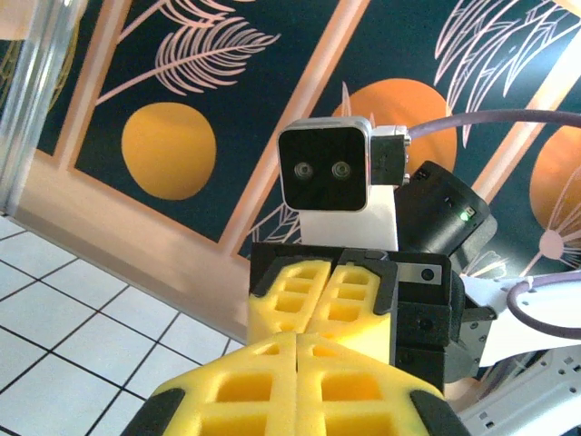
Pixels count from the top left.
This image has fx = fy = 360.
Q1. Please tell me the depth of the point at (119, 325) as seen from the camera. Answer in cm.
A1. about 53.4 centimetres

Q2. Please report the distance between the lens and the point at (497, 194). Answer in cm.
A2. about 62.6 centimetres

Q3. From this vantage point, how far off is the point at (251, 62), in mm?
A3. about 602 millimetres

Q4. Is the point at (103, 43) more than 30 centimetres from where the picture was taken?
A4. yes

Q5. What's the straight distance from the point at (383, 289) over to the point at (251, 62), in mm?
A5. about 561 millimetres

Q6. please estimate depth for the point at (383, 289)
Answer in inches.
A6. about 5.2 inches

